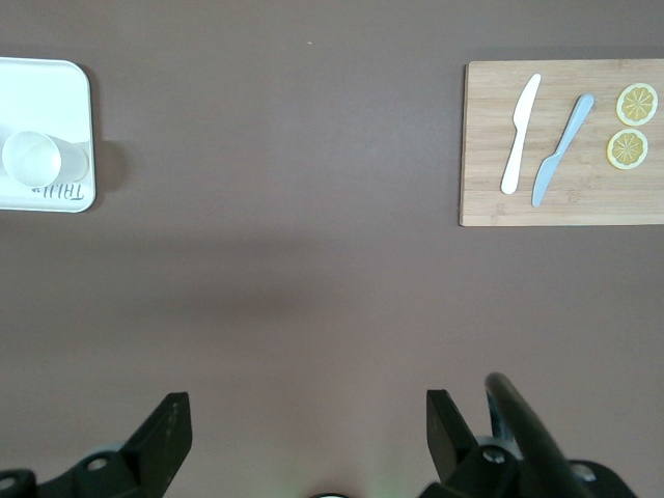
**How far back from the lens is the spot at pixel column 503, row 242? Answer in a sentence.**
In this image, the depth of the spot at pixel column 503, row 242 is roughly 62.6 cm.

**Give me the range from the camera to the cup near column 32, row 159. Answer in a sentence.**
The estimated depth of the cup near column 32, row 159 from the camera is 58.5 cm.

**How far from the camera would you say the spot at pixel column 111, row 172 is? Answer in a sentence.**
By my estimate, the spot at pixel column 111, row 172 is 60.9 cm from the camera.

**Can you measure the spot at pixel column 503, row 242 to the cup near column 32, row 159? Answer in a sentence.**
The actual distance between the spot at pixel column 503, row 242 and the cup near column 32, row 159 is close to 72.1 cm.

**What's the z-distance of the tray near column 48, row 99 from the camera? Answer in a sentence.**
The depth of the tray near column 48, row 99 is 58.6 cm.

